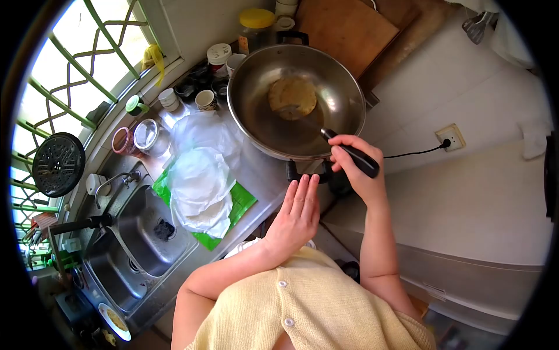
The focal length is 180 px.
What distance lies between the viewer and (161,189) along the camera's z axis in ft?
1.586

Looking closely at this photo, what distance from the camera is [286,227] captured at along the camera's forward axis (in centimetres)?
29.2

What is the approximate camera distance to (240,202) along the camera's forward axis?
0.533 m

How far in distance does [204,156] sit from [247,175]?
14.9 centimetres

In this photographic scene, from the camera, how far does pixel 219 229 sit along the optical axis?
1.656 ft

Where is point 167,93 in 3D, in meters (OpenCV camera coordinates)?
(-0.402, -0.286, 0.471)

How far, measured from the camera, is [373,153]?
0.247 metres

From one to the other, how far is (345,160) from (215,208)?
413 mm

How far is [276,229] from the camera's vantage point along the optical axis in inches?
11.93

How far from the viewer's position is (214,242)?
1.648 ft

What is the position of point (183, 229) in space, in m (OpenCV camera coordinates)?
(-0.429, 0.224, 0.651)

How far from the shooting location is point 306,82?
1.684 feet

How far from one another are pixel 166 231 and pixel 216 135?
494 millimetres

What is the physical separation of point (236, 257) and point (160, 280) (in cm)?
46.4

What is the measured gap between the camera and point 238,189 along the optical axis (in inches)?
20.98

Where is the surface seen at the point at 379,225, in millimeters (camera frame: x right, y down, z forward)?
(166, 85, 275)

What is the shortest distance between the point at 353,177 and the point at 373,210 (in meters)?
0.074
